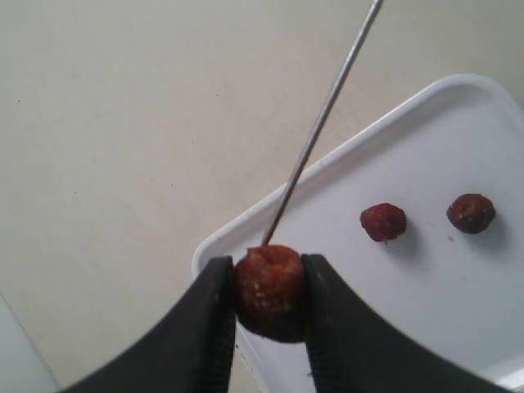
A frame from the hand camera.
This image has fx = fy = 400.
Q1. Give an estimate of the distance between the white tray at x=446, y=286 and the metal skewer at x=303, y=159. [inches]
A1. 5.0 in.

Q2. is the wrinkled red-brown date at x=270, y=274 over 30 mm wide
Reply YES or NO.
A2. NO.

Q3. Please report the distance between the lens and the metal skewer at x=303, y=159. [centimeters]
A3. 29.3 cm.

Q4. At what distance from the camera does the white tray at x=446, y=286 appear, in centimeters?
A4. 27.0 cm.

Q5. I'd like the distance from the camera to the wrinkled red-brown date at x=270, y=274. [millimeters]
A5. 101 mm.

